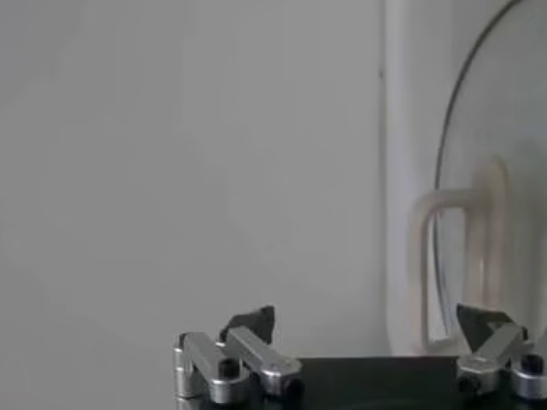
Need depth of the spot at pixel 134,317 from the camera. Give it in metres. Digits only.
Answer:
0.603
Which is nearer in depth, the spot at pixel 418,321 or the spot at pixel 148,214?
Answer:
spot at pixel 418,321
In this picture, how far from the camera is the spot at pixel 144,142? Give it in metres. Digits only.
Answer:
0.552
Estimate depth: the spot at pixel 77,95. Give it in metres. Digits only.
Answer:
0.541
